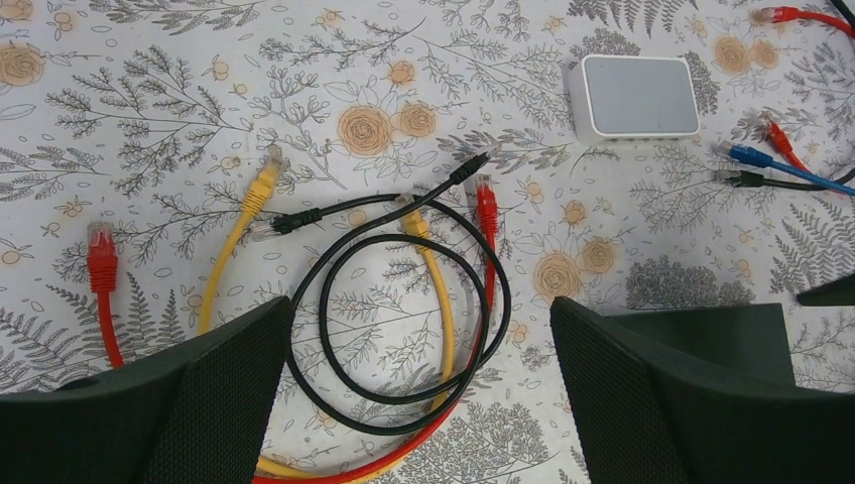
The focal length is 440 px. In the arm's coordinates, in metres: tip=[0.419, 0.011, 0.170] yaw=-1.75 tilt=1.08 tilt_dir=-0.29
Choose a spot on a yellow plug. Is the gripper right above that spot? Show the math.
Yellow plug: pixel (262, 186)
Spot straight below the gripper: (378, 316)
Error right in the picture ≈ -0.080 m
Error up in the picture ≈ 0.083 m
Picture right, in the arm's axes = (cos(yaw), sin(yaw)) = (cos(-1.75), sin(-1.75)) = (-0.178, -0.984)
Picture up, in the arm's axes = (-sin(yaw), cos(yaw)) = (0.984, -0.178)
Move = error right · picture right + error up · picture up = -0.080 · (-0.178, -0.984) + 0.083 · (0.984, -0.178) = (0.096, 0.064) m
Target = tip + move = (0.419, 0.011) + (0.096, 0.064) = (0.515, 0.075) m
Distance to move = √(0.096² + 0.064²) = 0.115 m
Lined up (within 0.02 m)? 0.115 ≥ 0.02, so no
